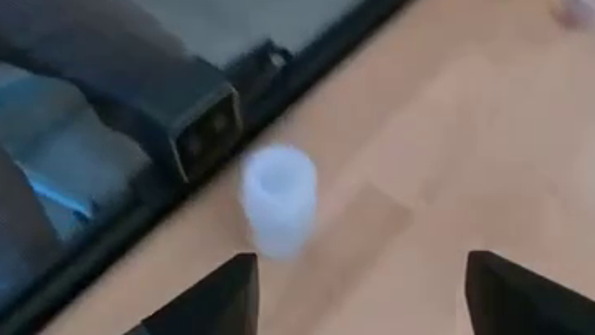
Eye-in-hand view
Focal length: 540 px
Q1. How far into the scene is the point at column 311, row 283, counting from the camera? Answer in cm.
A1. approx. 27 cm

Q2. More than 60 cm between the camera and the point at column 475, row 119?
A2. no

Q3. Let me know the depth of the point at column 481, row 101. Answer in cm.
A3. approx. 34 cm

